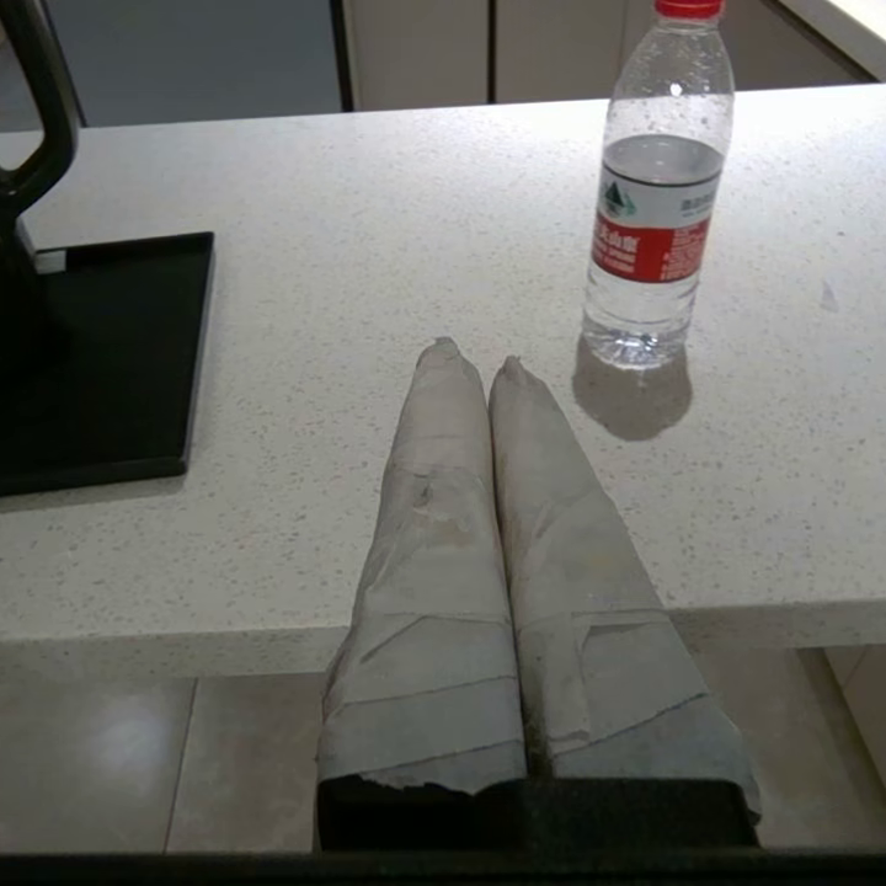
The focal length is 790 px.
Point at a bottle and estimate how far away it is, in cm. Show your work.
Pixel: (655, 211)
Endpoints: (597, 185), (715, 199)
Apparent size = √((715 − 597)² + (199 − 185)²) = 119 px
Real size ≈ 5.9 cm
Distance = focal length × real size ÷ apparent size = 790 × 5.9 ÷ 119 = 39.2 cm
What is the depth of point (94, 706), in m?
1.179
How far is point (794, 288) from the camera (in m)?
0.511
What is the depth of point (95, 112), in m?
1.758
